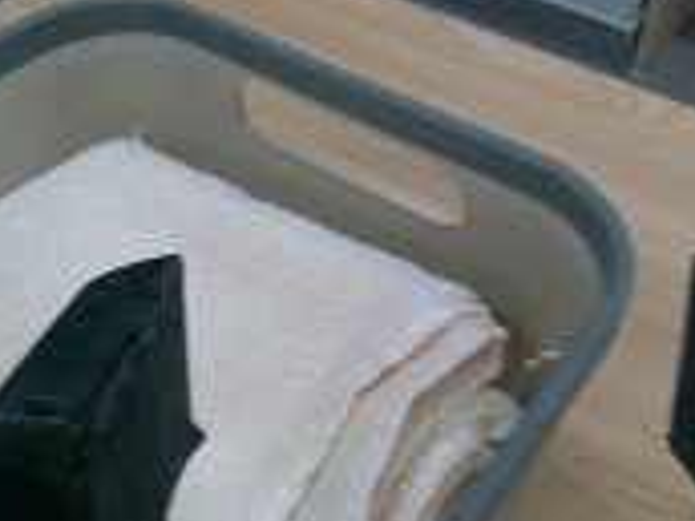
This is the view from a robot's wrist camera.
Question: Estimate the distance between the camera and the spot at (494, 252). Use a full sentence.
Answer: The z-distance from the camera to the spot at (494, 252) is 23.4 centimeters.

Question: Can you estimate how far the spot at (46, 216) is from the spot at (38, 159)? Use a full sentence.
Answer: The Euclidean distance from the spot at (38, 159) to the spot at (46, 216) measures 3.2 centimeters.

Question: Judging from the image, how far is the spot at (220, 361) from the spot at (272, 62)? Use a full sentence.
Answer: From the spot at (220, 361) to the spot at (272, 62) it is 9.0 centimeters.

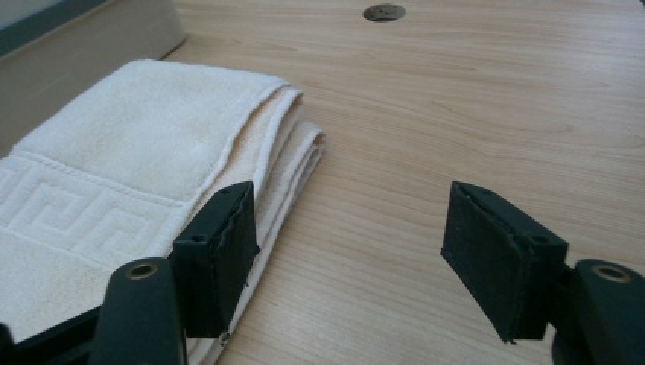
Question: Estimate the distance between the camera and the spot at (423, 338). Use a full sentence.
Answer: The z-distance from the camera to the spot at (423, 338) is 15.2 centimeters.

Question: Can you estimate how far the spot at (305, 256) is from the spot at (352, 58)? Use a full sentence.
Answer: The Euclidean distance from the spot at (352, 58) to the spot at (305, 256) measures 21.3 centimeters.

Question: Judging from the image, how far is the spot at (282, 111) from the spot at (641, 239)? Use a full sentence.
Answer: From the spot at (282, 111) to the spot at (641, 239) it is 20.5 centimeters.

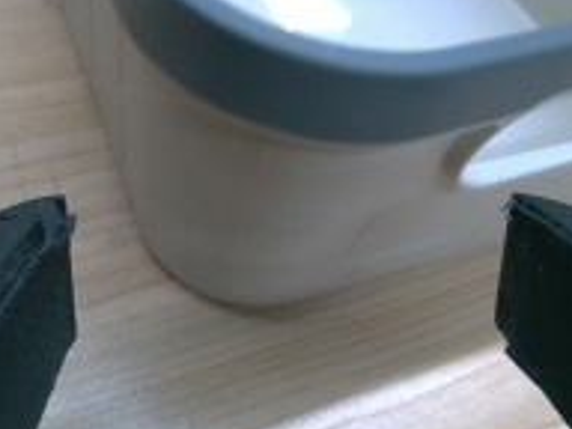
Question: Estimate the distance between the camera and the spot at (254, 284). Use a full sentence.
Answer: The z-distance from the camera to the spot at (254, 284) is 15.1 centimeters.

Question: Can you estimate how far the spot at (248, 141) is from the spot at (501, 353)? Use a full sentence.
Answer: The Euclidean distance from the spot at (501, 353) to the spot at (248, 141) measures 10.4 centimeters.

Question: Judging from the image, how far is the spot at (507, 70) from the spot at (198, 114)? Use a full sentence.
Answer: From the spot at (507, 70) to the spot at (198, 114) it is 4.7 centimeters.

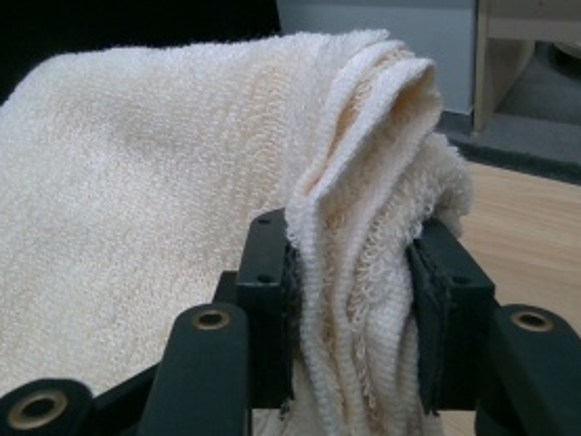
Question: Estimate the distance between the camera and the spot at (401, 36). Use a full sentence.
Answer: The z-distance from the camera to the spot at (401, 36) is 140.6 centimeters.

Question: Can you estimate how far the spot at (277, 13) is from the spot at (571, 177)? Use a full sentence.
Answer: The Euclidean distance from the spot at (571, 177) to the spot at (277, 13) measures 104.6 centimeters.

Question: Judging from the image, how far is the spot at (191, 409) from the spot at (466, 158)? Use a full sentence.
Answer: From the spot at (191, 409) to the spot at (466, 158) it is 157.0 centimeters.

